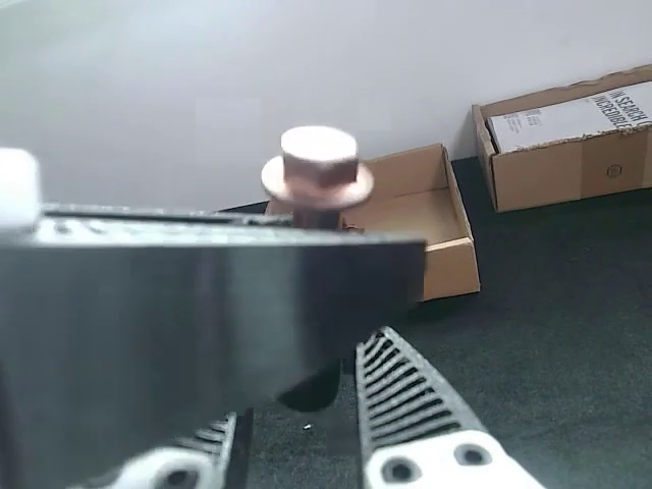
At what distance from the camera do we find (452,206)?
0.387m

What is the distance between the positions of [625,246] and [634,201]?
52mm

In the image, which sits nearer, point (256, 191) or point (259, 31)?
point (259, 31)

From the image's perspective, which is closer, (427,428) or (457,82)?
(427,428)

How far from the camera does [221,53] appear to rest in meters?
0.428

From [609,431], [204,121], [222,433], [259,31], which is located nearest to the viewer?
[222,433]

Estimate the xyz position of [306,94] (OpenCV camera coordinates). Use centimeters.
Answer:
(-1.5, -13.6, 44.1)

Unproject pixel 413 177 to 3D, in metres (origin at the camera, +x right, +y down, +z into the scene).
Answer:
(0.082, -0.054, 0.418)

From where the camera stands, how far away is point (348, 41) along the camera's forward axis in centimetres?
41.0

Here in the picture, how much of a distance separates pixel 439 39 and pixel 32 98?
0.407m

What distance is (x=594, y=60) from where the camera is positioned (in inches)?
15.70

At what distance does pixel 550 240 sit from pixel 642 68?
0.653ft

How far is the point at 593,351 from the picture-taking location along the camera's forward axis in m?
0.248

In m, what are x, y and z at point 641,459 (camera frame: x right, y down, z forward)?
(0.138, 0.096, 0.198)

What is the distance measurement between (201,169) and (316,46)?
18.1 cm

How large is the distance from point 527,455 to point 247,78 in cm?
37.6

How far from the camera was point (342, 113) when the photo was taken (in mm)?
449

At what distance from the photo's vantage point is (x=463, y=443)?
0.260 feet

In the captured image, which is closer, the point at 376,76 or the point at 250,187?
the point at 376,76

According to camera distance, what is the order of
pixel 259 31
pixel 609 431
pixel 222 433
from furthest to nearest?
pixel 259 31 > pixel 609 431 > pixel 222 433

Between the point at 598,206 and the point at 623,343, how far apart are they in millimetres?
130

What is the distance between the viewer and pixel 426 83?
0.424 m

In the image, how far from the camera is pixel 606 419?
0.714ft
